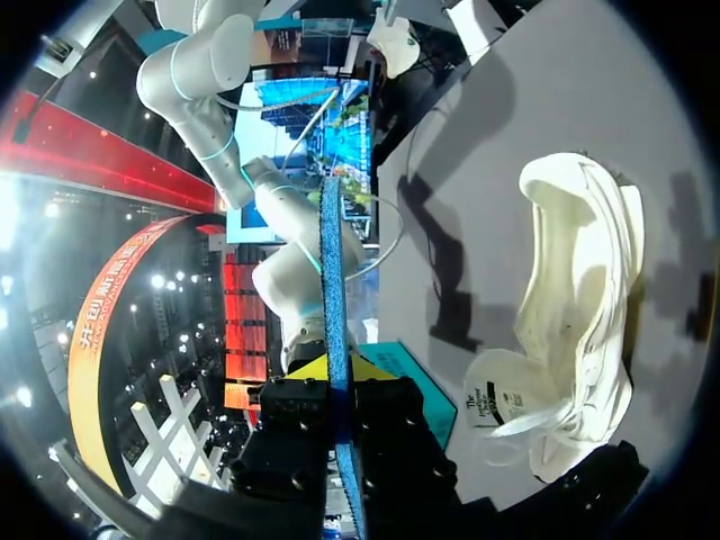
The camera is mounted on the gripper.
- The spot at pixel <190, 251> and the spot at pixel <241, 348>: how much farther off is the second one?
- Around 91 cm.
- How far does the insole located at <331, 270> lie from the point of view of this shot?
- Around 9 cm.
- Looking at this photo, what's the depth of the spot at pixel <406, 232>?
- Around 65 cm.
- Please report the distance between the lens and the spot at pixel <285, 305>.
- Around 33 cm.
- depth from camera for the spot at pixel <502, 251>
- Around 28 cm.
